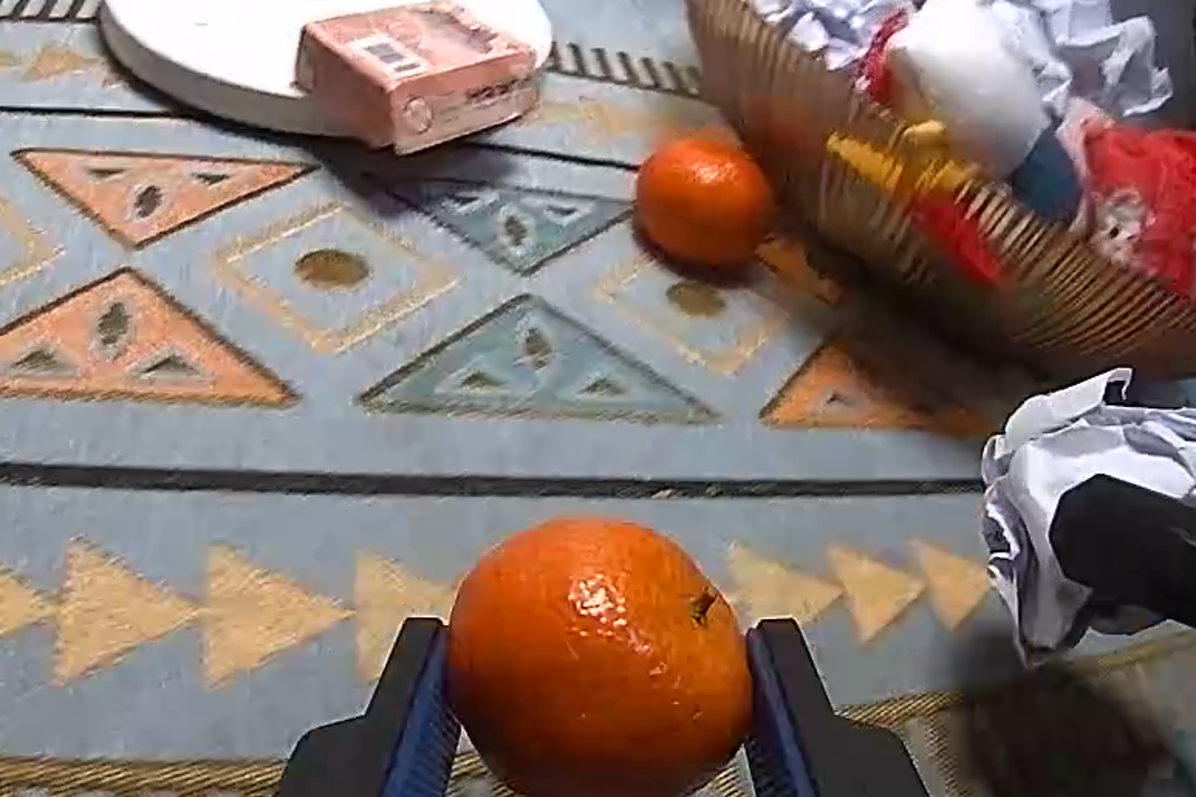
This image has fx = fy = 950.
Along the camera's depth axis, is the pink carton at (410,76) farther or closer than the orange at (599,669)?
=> farther
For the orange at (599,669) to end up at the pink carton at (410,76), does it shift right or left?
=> left
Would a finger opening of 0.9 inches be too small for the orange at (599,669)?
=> yes
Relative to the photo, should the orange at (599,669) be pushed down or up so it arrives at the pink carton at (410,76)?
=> up
